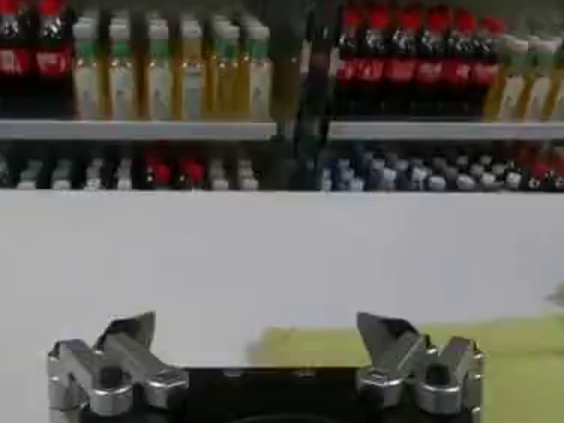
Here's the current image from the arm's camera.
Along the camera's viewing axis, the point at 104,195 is 56cm out.
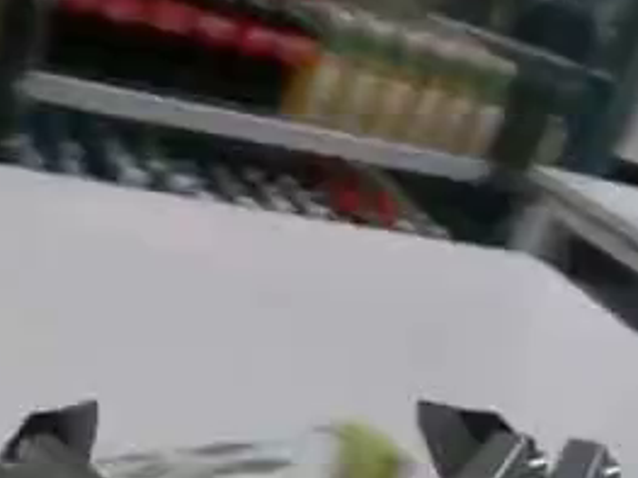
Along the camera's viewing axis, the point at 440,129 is 150cm out.
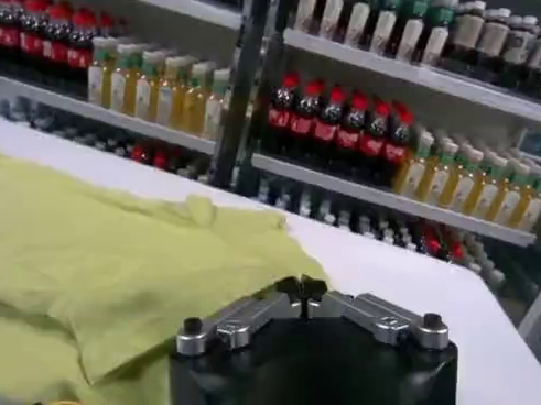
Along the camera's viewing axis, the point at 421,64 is 100cm out.
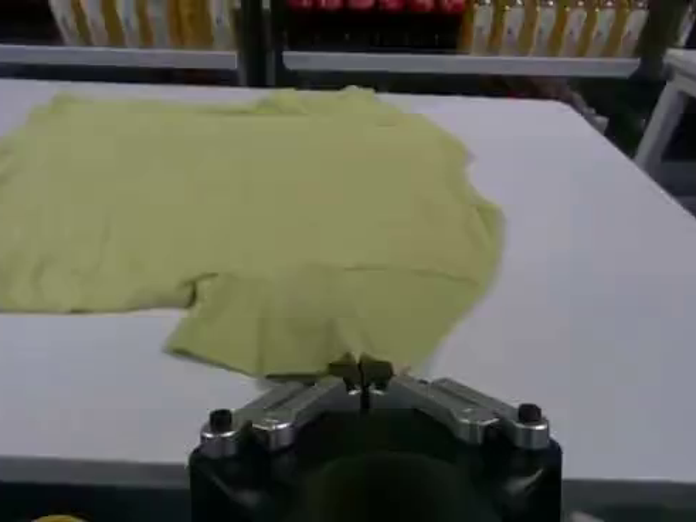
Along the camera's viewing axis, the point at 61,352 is 28cm out.
